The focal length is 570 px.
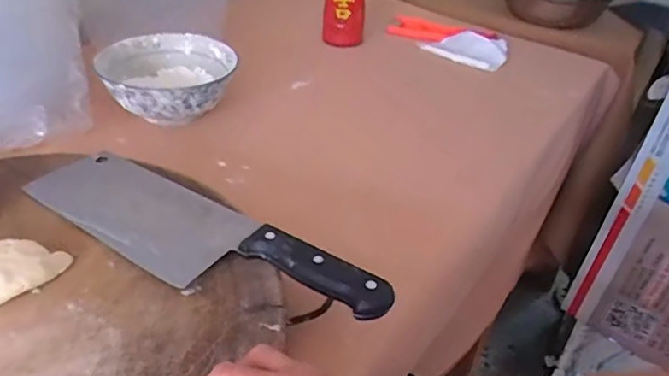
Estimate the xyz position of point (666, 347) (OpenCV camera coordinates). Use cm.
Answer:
(52.8, 25.3, 90.1)

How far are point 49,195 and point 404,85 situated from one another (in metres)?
0.553

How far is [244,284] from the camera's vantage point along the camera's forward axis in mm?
383

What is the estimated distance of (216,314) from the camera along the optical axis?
0.360 m

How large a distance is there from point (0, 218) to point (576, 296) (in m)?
0.872

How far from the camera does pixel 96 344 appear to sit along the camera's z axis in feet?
1.096

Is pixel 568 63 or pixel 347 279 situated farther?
pixel 568 63

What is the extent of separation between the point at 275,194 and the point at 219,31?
0.981 ft

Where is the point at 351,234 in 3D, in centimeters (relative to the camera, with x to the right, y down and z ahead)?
(3.0, 8.2, 100.4)

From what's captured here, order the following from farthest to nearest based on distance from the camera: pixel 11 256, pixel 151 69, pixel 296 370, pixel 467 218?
pixel 467 218
pixel 151 69
pixel 11 256
pixel 296 370

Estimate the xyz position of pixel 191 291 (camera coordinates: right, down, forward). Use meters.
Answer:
(-0.094, 0.068, 0.374)

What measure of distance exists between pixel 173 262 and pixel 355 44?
559 millimetres

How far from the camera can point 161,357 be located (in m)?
0.330

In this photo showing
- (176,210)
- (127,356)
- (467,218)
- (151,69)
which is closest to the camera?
(127,356)

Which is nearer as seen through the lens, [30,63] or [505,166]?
[30,63]

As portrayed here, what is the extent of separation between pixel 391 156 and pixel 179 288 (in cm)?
55.1

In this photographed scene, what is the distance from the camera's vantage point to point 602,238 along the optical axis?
899 millimetres

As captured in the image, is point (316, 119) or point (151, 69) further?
point (316, 119)

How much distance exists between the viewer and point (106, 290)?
36.8cm

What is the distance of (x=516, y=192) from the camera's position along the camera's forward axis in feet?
2.700

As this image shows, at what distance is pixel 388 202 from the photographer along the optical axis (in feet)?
3.066

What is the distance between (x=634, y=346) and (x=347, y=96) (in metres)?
0.622

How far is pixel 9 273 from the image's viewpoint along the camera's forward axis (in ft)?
1.163
